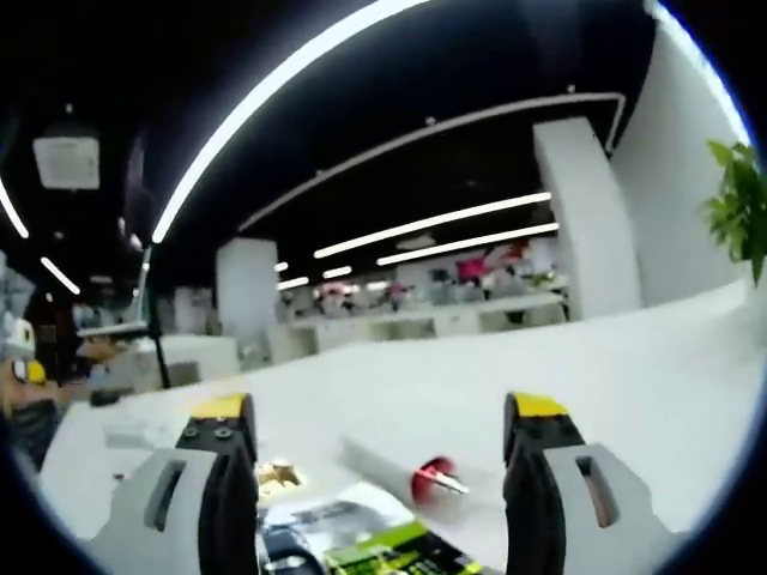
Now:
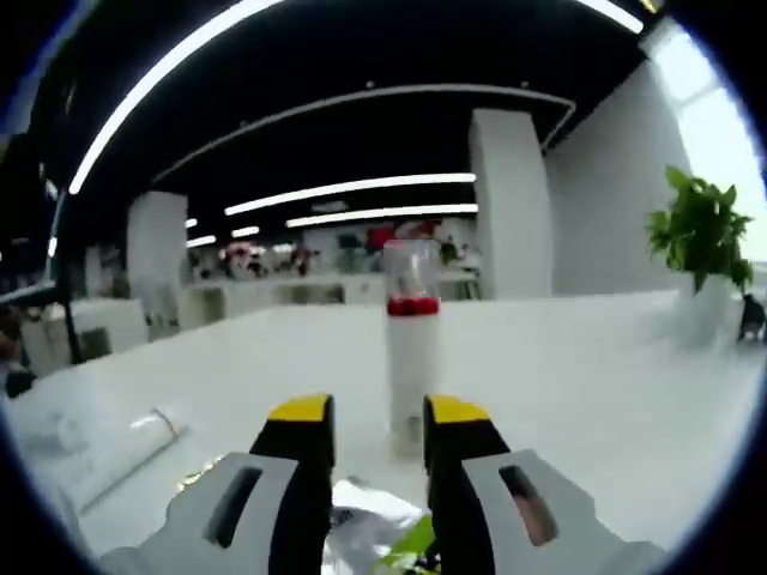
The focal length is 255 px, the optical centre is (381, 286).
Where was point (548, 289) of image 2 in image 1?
[637, 300]
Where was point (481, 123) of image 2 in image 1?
[543, 138]
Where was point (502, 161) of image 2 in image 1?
[571, 172]
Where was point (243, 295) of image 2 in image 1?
[337, 331]
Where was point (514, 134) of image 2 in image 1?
[577, 142]
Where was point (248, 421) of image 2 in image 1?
[311, 432]
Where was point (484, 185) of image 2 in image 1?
[557, 199]
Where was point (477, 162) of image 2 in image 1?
[547, 177]
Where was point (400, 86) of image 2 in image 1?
[458, 115]
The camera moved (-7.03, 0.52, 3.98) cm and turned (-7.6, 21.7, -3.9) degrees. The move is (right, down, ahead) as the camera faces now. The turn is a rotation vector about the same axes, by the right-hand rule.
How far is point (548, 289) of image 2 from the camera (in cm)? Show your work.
In image 1: (637, 300)
Lens distortion: too large to triangulate
Depth by eye ≈ 229.8 cm
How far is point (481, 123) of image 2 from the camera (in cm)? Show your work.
In image 1: (543, 138)
Lens distortion: too large to triangulate
Depth by eye ≈ 225.0 cm
